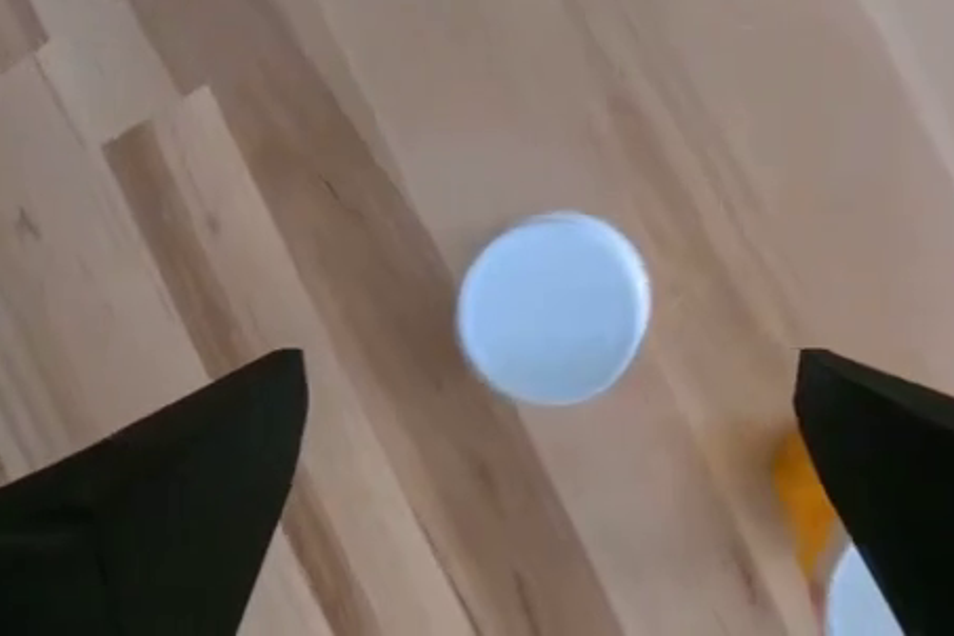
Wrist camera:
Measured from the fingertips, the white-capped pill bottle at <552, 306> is 24 mm away.
